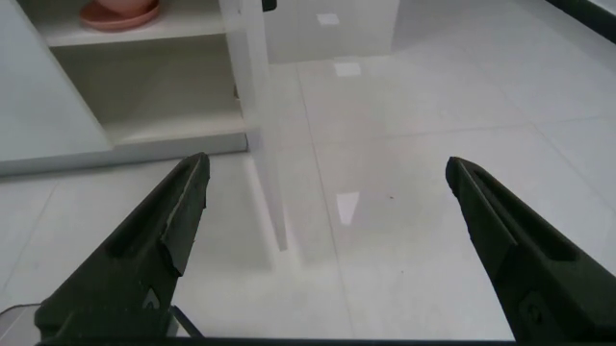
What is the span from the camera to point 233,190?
90.5 cm

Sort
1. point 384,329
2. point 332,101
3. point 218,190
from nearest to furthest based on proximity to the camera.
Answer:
1. point 384,329
2. point 218,190
3. point 332,101

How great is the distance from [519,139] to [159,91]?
3.847 ft

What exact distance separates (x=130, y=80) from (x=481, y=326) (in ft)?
3.919

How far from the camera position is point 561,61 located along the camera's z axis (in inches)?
52.85

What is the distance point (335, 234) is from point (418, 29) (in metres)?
1.214

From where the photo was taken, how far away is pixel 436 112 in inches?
44.36

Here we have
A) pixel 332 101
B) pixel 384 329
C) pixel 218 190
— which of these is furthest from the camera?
pixel 332 101

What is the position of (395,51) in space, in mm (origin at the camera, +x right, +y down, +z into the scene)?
(389, -554, 1400)

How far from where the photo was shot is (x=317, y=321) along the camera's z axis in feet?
2.239

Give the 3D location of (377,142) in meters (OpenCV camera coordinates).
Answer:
(0.229, -0.107, 1.032)

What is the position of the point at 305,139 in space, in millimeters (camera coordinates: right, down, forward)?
(-6, -117, 1041)

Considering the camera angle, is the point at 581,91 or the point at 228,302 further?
the point at 581,91

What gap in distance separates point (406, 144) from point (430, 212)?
26.1 cm

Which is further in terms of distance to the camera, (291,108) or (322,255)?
(291,108)

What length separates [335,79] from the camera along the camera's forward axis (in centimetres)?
126.2

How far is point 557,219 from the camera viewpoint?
0.845m

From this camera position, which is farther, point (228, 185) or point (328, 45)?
point (328, 45)

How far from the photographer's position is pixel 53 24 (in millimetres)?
676

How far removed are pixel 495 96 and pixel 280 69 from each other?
2.757 feet

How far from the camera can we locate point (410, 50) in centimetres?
140.0

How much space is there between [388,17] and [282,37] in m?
0.441

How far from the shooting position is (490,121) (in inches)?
43.15
